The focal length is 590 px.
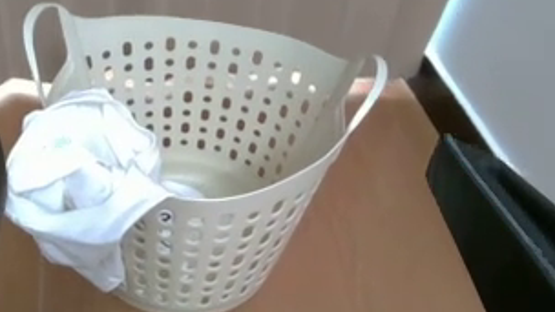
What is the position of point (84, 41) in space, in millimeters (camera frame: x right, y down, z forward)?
(-288, -173, 862)

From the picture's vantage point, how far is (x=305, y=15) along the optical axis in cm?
125.2

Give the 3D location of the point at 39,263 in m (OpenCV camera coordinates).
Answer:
(-0.391, 0.176, 0.921)

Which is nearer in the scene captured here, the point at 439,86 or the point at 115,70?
the point at 115,70

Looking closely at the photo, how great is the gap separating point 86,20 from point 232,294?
455 millimetres

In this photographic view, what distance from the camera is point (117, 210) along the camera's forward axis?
61.8cm

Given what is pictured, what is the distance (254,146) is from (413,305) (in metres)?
0.372

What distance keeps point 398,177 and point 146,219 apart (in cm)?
66.5

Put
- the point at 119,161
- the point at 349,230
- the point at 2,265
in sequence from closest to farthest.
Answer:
the point at 119,161 → the point at 2,265 → the point at 349,230

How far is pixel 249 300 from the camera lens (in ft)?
3.124

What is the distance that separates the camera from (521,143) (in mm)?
1153

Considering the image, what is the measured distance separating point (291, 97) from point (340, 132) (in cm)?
17.0

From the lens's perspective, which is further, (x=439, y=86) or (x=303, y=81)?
(x=439, y=86)

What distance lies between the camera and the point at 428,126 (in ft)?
4.468

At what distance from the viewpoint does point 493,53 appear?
1.219m

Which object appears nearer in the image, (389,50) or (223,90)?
(223,90)

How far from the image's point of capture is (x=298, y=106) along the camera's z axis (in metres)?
0.957

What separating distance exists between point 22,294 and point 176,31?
0.483m

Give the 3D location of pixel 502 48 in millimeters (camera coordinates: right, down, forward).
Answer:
(407, -197, 1191)

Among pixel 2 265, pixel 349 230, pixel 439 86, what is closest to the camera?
pixel 2 265

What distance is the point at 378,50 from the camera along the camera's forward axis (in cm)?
136.9

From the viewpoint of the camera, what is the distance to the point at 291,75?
0.946 meters

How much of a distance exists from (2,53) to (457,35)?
3.076 ft
